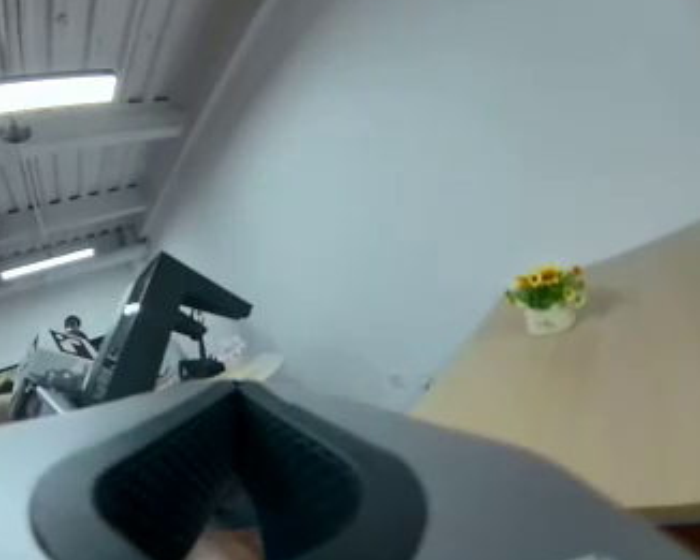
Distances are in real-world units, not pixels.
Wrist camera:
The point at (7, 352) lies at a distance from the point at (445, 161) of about 508 centimeters.
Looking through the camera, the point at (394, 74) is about 118 centimeters away.
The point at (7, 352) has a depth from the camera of 266 centimeters.
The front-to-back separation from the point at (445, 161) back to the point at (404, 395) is 54 centimeters.
